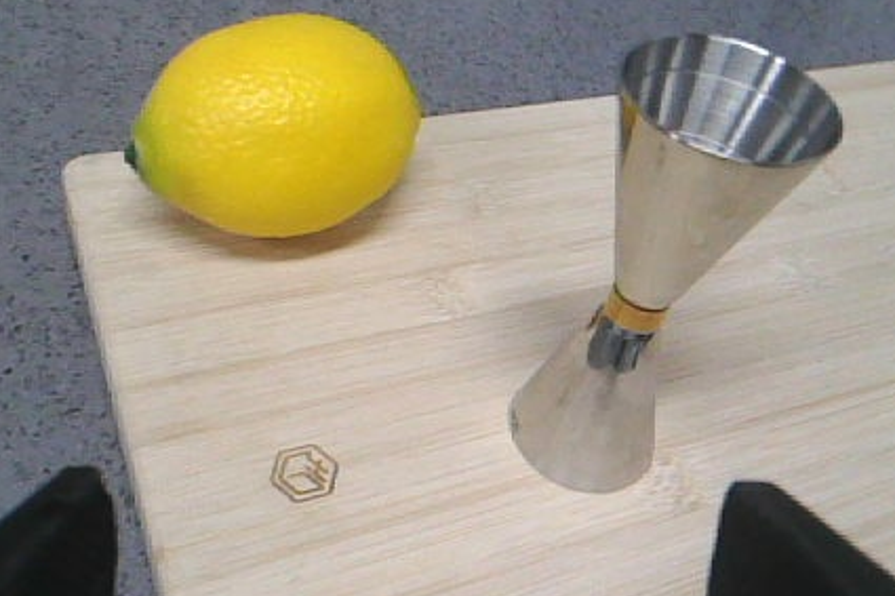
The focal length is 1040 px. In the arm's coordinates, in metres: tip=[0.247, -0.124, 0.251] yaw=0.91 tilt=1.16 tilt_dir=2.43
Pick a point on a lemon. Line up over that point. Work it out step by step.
Lemon: pixel (279, 123)
Where the gripper would land: below the picture
Offset right in the picture ≈ -0.028 m
Offset up in the picture ≈ 0.170 m
Picture right, in the arm's axes = (cos(yaw), sin(yaw)) = (cos(0.91), sin(0.91)) = (0.614, 0.790)
Picture up, in the arm's axes = (-sin(yaw), cos(yaw)) = (-0.790, 0.614)
Move = offset right × picture right + offset up × picture up = -0.028 × (0.614, 0.790) + 0.170 × (-0.790, 0.614) = (-0.151, 0.082) m
New position = tip + move = (0.247, -0.124) + (-0.151, 0.082) = (0.096, -0.042) m
Distance to move = √((-0.151)² + 0.082²) = 0.172 m
Lined up already (within 0.02 m)? 0.172 ≥ 0.02, so no
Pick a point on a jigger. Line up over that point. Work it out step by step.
Jigger: pixel (723, 125)
Where the gripper would land: below the picture
Offset right in the picture ≈ 0.071 m
Offset up in the picture ≈ 0.124 m
Picture right, in the arm's axes = (cos(yaw), sin(yaw)) = (cos(0.91), sin(0.91)) = (0.614, 0.790)
Picture up, in the arm's axes = (-sin(yaw), cos(yaw)) = (-0.790, 0.614)
Move = offset right × picture right + offset up × picture up = 0.071 × (0.614, 0.790) + 0.124 × (-0.790, 0.614) = (-0.054, 0.132) m
New position = tip + move = (0.247, -0.124) + (-0.054, 0.132) = (0.193, 0.008) m
Distance to move = √((-0.054)² + 0.132²) = 0.143 m
Lined up already (within 0.02 m)? 0.143 ≥ 0.02, so no
